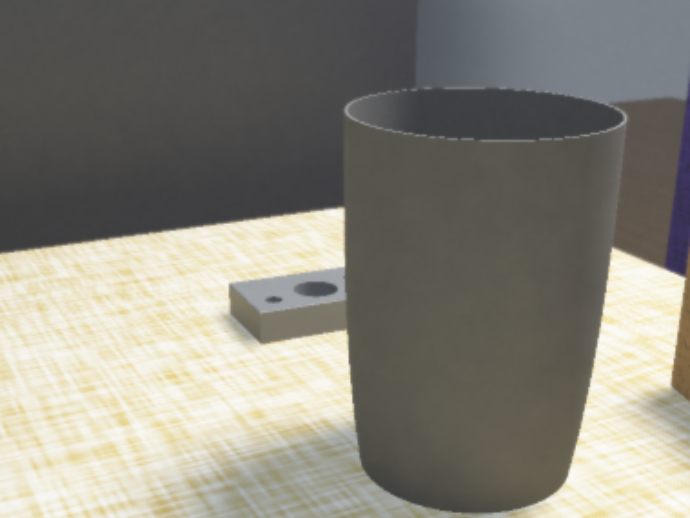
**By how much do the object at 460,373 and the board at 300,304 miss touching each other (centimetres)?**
11

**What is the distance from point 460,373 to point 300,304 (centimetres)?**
21

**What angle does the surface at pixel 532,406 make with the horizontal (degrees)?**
86

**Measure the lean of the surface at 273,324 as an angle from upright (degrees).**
0

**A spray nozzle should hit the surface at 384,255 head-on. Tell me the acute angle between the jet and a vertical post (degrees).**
89

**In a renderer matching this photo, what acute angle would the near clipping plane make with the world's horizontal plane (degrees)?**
71

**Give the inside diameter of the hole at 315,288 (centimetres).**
3

